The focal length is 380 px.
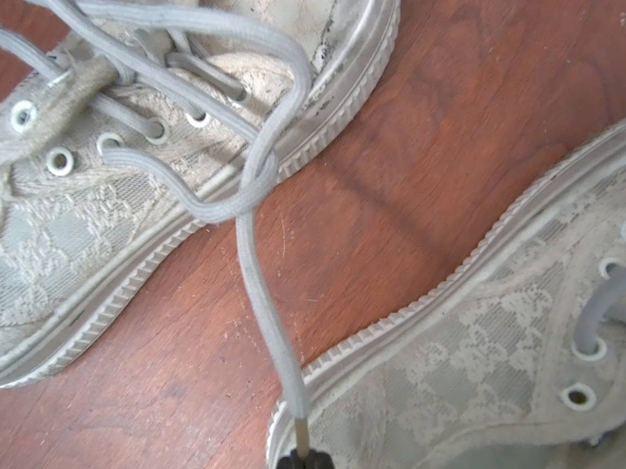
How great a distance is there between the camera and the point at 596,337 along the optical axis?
11.7 cm

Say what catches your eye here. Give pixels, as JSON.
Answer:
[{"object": "lace", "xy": [260, 283]}]

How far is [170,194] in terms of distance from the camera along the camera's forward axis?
13.5cm

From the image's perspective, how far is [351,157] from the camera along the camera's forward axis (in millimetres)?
184

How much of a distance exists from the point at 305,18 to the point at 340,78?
0.93 inches

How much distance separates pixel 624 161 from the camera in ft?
0.447

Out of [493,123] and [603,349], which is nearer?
[603,349]

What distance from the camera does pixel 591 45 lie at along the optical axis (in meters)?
0.190

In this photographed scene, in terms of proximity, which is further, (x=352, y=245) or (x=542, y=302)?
(x=352, y=245)

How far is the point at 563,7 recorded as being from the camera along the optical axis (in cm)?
19.2

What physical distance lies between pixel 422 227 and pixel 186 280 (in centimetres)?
11.4

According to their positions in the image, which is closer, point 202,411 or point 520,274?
point 520,274

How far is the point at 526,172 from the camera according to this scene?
18.3cm

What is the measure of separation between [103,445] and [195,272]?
0.088 m

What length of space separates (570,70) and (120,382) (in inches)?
9.99

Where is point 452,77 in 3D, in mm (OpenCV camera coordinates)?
(66, -69, 188)

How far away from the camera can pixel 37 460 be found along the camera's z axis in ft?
0.559

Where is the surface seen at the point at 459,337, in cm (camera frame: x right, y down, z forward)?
(4.7, 3.1, 12.2)
